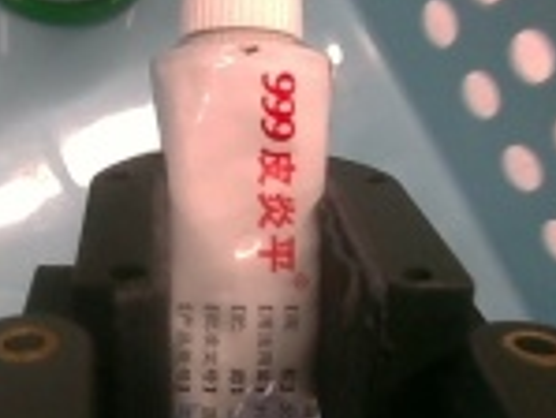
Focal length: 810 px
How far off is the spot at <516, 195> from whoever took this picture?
15 cm.
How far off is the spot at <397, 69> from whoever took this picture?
17 cm.
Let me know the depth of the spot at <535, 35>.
13 cm.
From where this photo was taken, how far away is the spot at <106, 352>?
8 cm.
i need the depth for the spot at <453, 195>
17 cm.
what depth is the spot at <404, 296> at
8 cm.
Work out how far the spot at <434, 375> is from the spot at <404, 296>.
1 cm.
